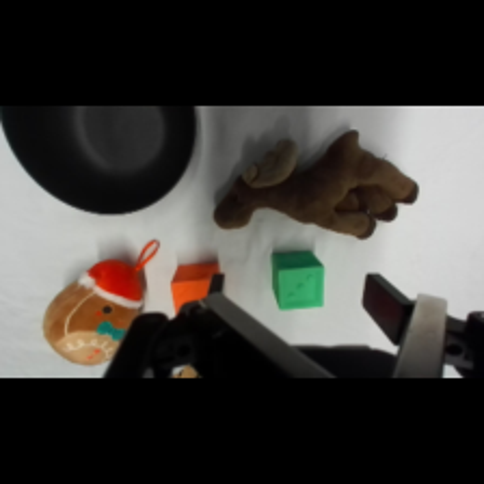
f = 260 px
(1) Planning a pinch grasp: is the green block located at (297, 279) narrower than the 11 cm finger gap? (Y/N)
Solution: Y.
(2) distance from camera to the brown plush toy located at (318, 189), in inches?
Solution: 11.0
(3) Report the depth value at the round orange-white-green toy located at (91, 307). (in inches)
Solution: 11.3
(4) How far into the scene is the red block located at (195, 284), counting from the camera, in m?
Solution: 0.309
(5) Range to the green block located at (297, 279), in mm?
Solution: 317
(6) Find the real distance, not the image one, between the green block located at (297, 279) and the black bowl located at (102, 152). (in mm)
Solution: 272
